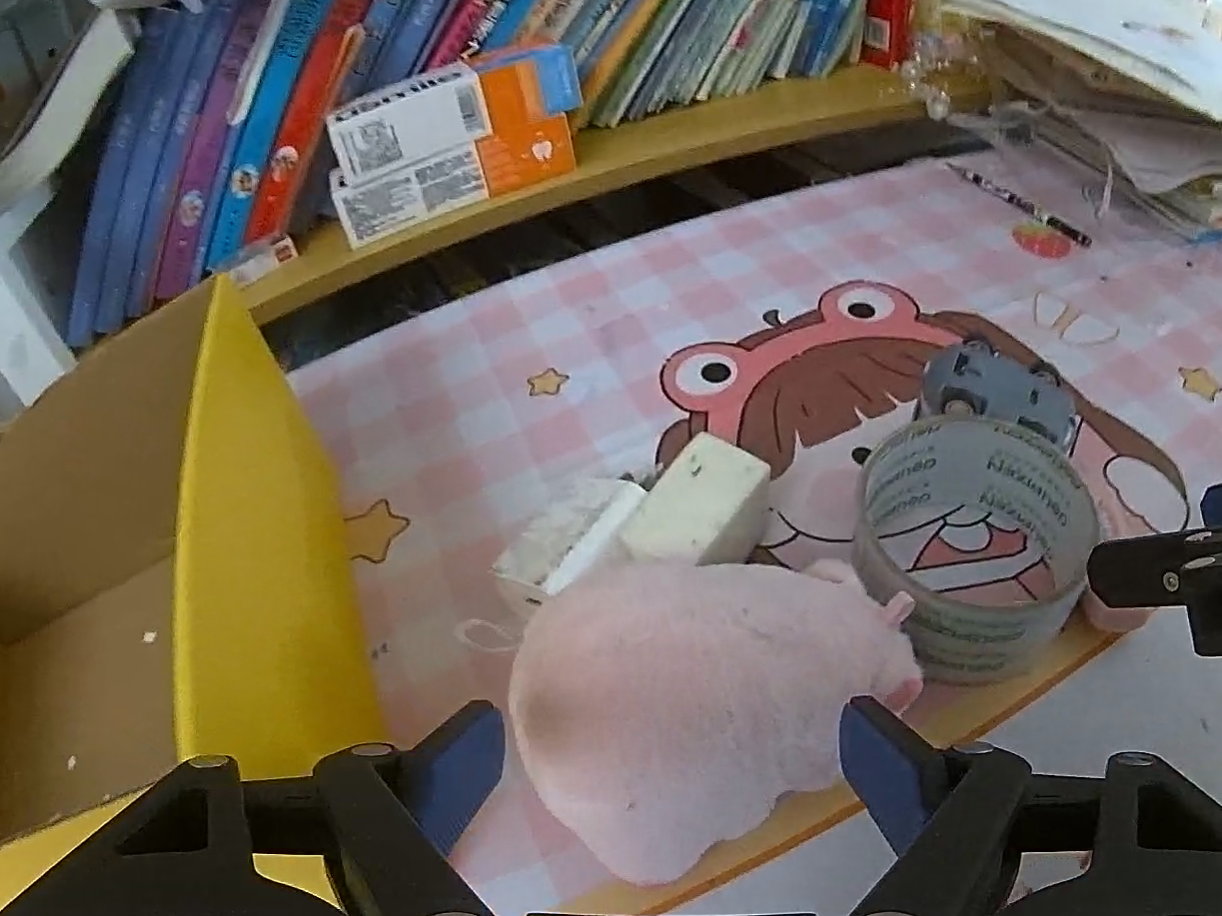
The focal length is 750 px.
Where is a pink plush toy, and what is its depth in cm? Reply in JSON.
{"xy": [674, 697], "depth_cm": 16.5}
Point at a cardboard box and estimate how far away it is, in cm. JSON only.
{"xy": [114, 593], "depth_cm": 29.8}
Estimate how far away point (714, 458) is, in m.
0.249
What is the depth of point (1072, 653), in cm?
22.9
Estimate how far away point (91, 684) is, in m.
0.266
